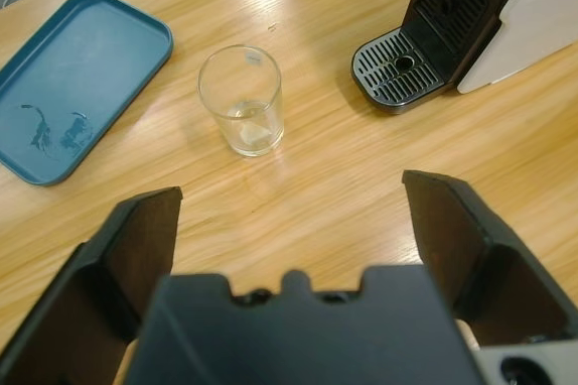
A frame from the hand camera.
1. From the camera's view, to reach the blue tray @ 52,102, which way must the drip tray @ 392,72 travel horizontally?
Left.
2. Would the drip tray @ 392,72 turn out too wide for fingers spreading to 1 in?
Yes.
